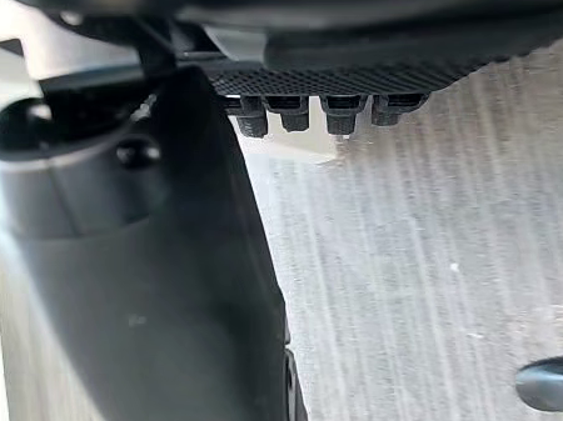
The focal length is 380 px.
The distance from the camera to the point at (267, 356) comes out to 72 mm.
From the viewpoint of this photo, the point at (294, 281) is 770 mm away.
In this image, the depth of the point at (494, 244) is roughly 550 mm.
